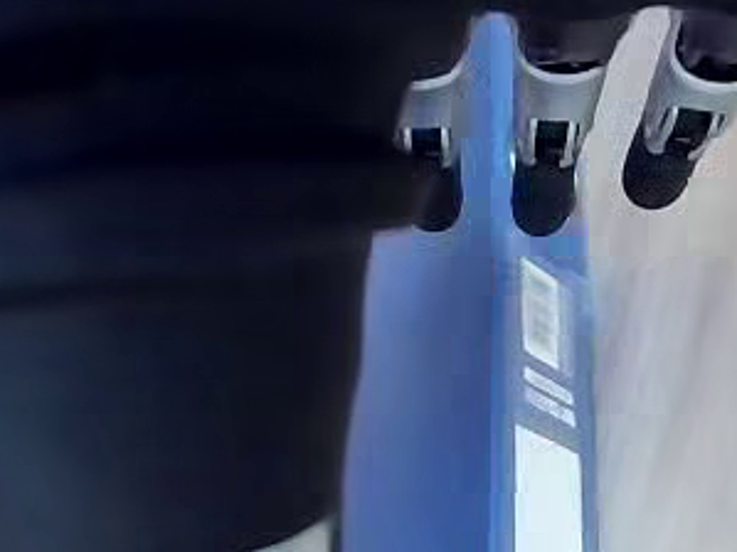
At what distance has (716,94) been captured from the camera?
114 millimetres

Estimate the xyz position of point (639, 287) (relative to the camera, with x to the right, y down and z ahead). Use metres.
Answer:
(0.069, 0.003, 0.187)

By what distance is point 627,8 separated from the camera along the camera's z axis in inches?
3.16

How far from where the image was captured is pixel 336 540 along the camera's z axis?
0.210ft

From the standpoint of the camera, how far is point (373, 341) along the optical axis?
0.546ft

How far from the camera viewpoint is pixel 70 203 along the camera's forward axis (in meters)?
0.049

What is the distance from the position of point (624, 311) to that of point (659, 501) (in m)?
0.051

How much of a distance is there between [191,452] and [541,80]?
0.090 meters

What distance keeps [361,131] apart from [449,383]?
0.103 metres

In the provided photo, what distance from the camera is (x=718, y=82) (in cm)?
11.1

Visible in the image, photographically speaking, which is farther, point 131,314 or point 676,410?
point 676,410

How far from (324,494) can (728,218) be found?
14.6 cm

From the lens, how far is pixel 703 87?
114mm

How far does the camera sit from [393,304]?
0.170 m

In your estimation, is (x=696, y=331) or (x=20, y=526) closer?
(x=20, y=526)

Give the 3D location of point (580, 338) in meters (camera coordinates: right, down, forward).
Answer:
(0.054, 0.016, 0.184)
